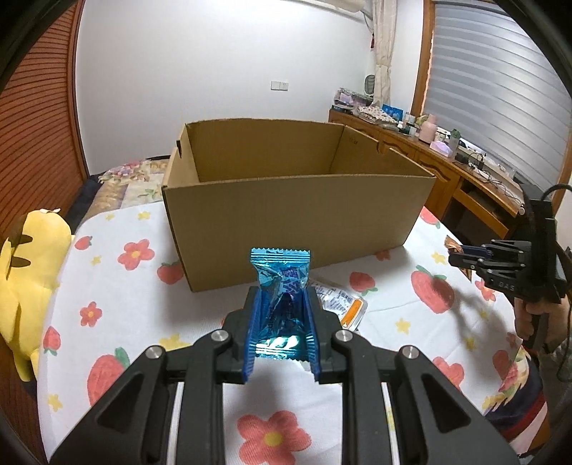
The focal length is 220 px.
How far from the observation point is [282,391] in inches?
5.78

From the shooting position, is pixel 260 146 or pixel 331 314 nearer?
pixel 331 314

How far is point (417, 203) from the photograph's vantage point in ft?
0.806

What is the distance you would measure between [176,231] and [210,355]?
116mm

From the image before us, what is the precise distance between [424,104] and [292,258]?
2.167 m

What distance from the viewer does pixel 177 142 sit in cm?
22.0

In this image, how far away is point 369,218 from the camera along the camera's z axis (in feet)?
0.741

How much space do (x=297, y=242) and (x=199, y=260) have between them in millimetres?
94

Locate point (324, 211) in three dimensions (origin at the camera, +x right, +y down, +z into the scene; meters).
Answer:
(0.036, -0.023, 0.195)

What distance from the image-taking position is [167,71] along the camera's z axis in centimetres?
123.6

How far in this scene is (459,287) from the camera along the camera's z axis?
0.250m

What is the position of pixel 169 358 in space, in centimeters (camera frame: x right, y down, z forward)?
(-4.4, 4.6, 6.6)

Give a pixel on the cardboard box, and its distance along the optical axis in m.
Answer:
(286, 218), 0.185 m

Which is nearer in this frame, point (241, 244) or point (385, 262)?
point (241, 244)

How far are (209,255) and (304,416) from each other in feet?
0.522

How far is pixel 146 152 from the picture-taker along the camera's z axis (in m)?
1.634

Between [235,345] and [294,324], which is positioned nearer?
[235,345]

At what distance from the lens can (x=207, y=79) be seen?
1.439 m

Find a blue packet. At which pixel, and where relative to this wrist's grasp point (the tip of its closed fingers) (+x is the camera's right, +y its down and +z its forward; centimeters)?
(280, 308), offset (-0.2, 0.4, -1.4)
